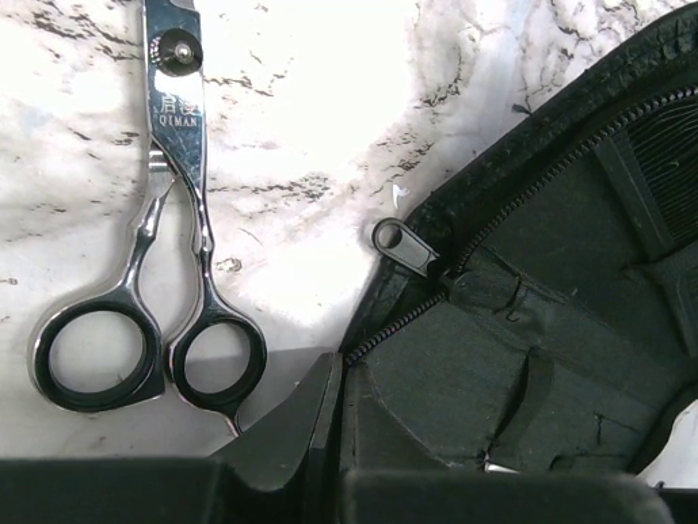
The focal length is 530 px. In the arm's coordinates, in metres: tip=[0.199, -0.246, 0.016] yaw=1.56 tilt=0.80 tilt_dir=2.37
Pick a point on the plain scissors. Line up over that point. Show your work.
Plain scissors: at (171, 19)
Spot straight below the gripper: (330, 368)
Gap right in the image ≈ -0.038 m
Gap up in the image ≈ 0.085 m
Image right, in the arm's axes = (cos(yaw), sin(yaw)) = (cos(1.56), sin(1.56)) = (0.011, 1.000)
Image up, in the arm's axes = (-sin(yaw), cos(yaw)) = (-1.000, 0.011)
Move = gap right × image right + gap up × image up = -0.038 × (0.011, 1.000) + 0.085 × (-1.000, 0.011) = (-0.085, -0.037) m
New position = tip + move = (0.199, -0.246) + (-0.085, -0.037) = (0.114, -0.283) m
Distance to move = √((-0.085)² + (-0.037)²) = 0.093 m
Lined up before the move (within 0.02 m)? 0.093 ≥ 0.02, so no
